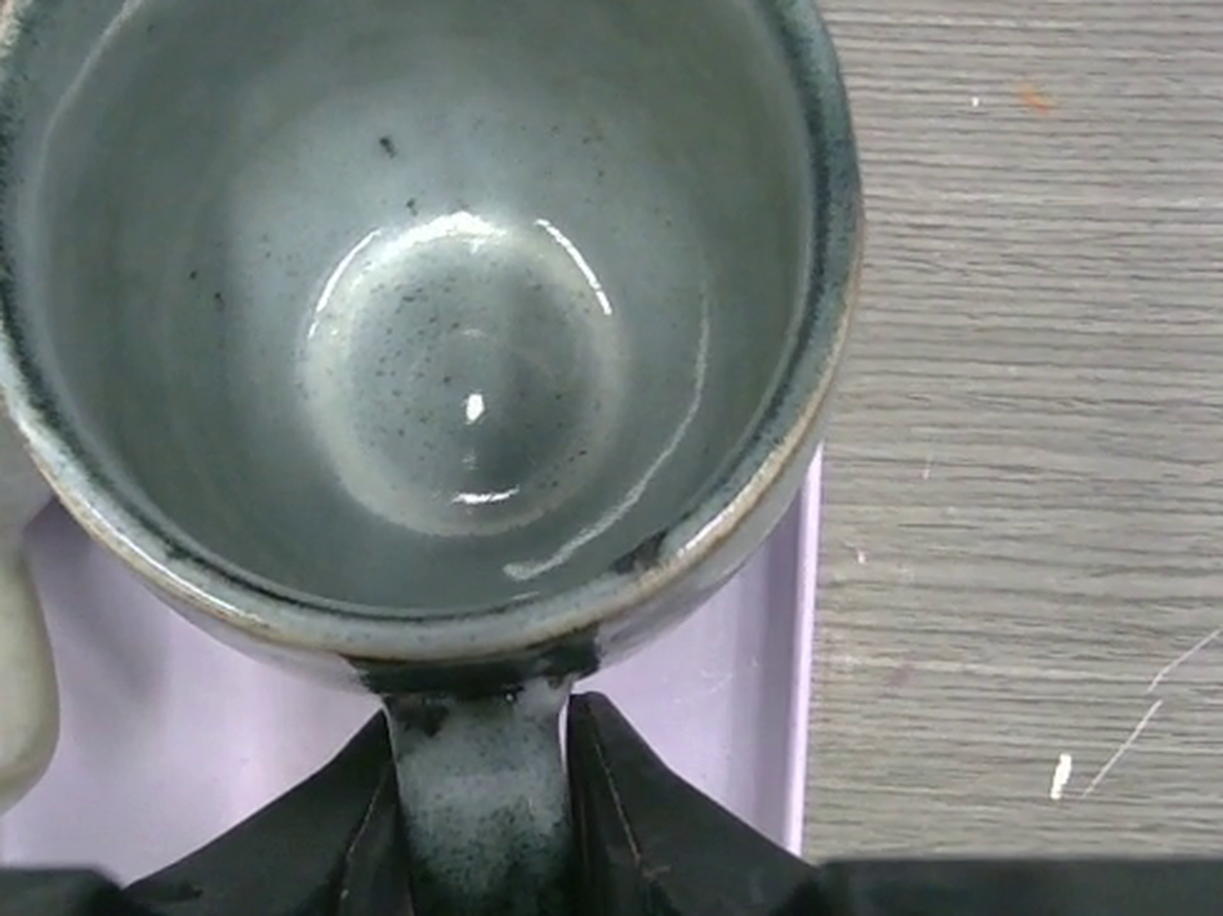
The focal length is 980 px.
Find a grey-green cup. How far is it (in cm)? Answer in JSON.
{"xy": [410, 310], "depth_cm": 12.6}
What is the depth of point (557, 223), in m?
0.122
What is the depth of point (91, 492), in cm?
8.7
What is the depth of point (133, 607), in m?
0.173
